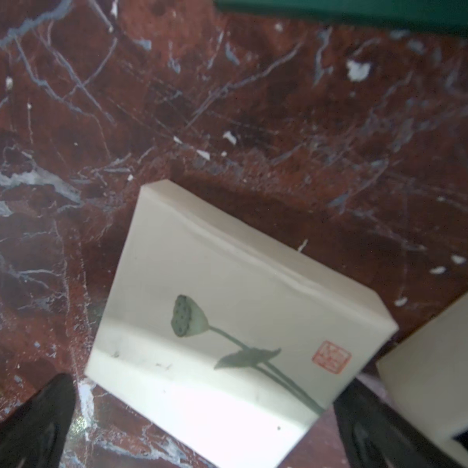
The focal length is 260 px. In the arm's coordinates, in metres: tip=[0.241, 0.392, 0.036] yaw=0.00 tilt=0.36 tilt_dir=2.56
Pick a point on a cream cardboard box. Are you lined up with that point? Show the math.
Cream cardboard box: at (238, 335)
Going straight down, the gripper lands at: (207, 376)
Error right in the picture ~ 0.011 m
Error up in the picture ~ 0.018 m
Picture right, in the arm's axes = (cos(yaw), sin(yaw)) = (cos(0.00), sin(0.00)) = (1.000, 0.000)
Picture up, in the arm's axes = (-sin(yaw), cos(yaw)) = (0.000, 1.000)
Move = error right * picture right + error up * picture up = 0.011 * (1.000, 0.000) + 0.018 * (0.000, 1.000) = (0.011, 0.018) m
Target = tip + move = (0.241, 0.392) + (0.011, 0.018) = (0.252, 0.410) m
Distance to move = sqrt(0.011**2 + 0.018**2) = 0.021 m
Lined up (within 0.02 m)? 0.021 >= 0.02, so no
